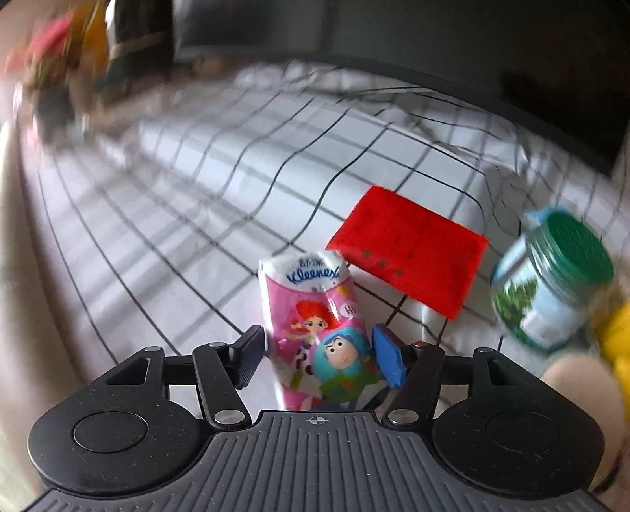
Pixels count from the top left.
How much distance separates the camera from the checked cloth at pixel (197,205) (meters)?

about 0.254 m

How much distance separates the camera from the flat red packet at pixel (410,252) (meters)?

about 0.191 m

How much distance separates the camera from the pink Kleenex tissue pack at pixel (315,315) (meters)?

about 0.142 m

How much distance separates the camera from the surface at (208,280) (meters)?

about 0.201 m

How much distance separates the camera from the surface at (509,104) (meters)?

about 0.236 m

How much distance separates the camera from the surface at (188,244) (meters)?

about 0.223 m

